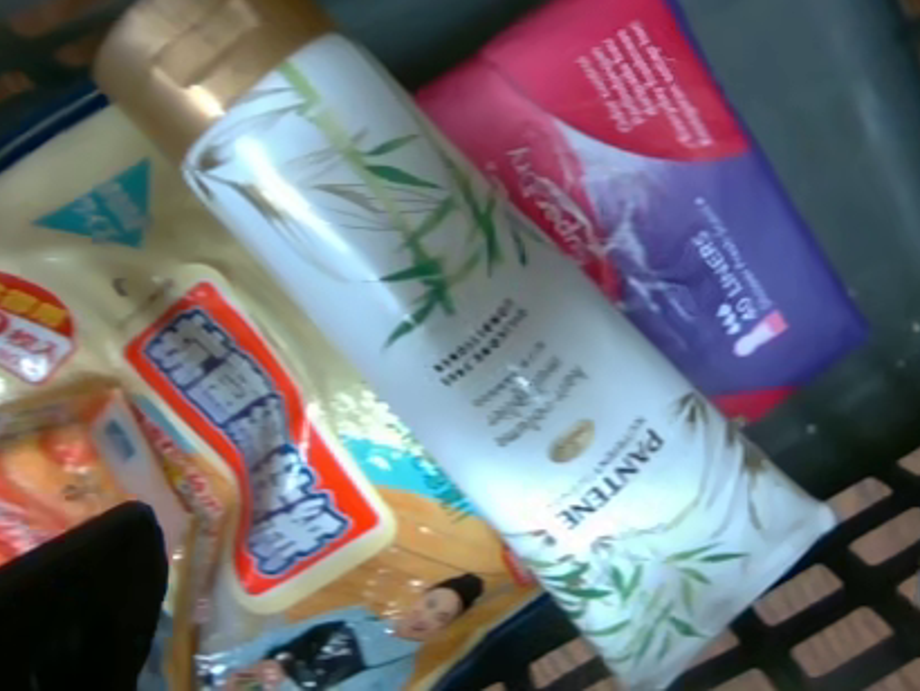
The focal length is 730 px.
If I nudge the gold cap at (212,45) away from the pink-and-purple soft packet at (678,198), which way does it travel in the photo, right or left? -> left
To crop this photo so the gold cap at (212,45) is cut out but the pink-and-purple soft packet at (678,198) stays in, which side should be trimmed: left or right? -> left
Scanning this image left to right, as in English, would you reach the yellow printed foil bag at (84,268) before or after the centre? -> before
